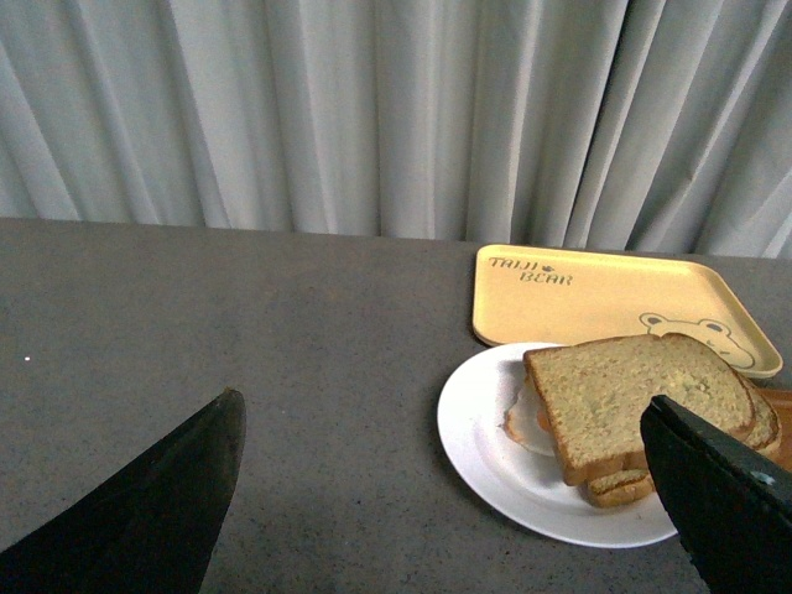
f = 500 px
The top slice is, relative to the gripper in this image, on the right.
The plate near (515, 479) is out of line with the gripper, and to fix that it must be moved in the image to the left.
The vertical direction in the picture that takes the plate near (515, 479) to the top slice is up.
